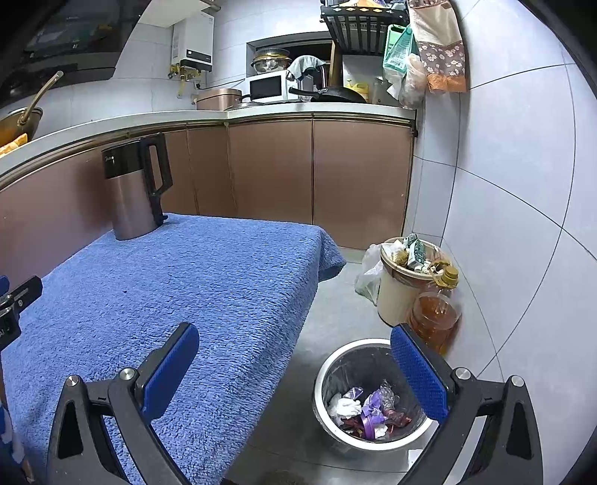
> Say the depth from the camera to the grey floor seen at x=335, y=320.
87.1 centimetres.
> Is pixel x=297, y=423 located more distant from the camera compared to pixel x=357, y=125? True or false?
False.
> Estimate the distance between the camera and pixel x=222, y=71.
127.5 centimetres.
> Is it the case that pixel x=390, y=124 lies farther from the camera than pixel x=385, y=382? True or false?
True.
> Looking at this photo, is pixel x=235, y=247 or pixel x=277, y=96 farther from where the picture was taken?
Pixel x=277, y=96.
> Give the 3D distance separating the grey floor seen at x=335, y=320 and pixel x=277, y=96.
145.2 centimetres.
